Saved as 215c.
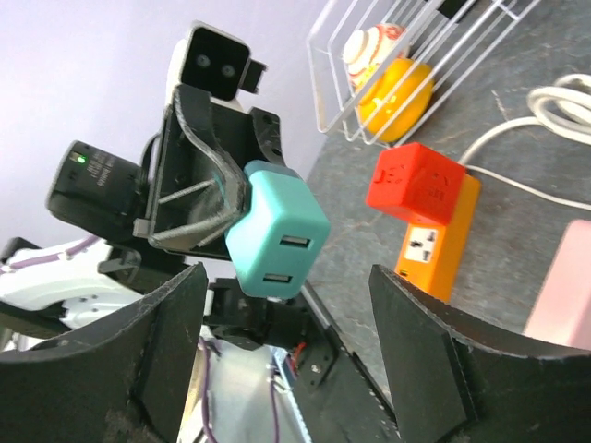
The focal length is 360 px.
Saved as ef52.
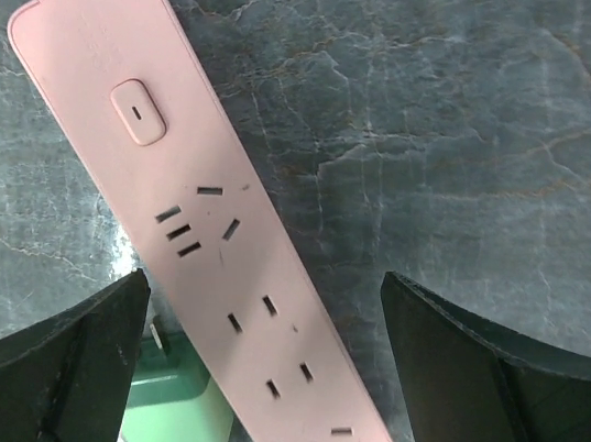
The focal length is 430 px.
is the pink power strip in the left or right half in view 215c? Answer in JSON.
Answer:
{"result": "right"}
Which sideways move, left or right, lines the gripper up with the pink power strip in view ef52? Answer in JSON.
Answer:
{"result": "left"}
